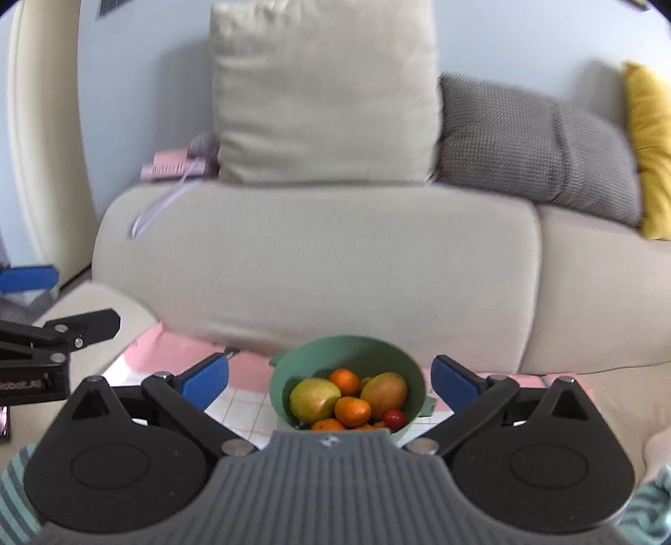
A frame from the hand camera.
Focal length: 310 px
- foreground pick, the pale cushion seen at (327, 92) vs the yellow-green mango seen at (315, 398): The yellow-green mango
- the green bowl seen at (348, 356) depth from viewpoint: 45.5 cm
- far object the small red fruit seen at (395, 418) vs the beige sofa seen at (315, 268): The beige sofa
